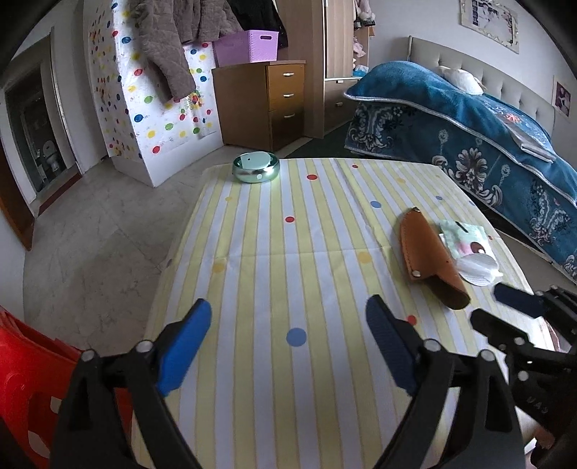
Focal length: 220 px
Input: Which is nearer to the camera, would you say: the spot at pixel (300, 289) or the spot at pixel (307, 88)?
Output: The spot at pixel (300, 289)
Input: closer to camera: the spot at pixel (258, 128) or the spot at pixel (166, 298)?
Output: The spot at pixel (166, 298)
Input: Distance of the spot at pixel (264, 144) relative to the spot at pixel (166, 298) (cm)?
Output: 130.5 cm
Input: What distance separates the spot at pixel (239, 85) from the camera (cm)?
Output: 106.7 cm
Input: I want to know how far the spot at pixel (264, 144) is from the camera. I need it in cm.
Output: 129.5 cm
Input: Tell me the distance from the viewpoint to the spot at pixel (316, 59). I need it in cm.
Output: 105.4 cm
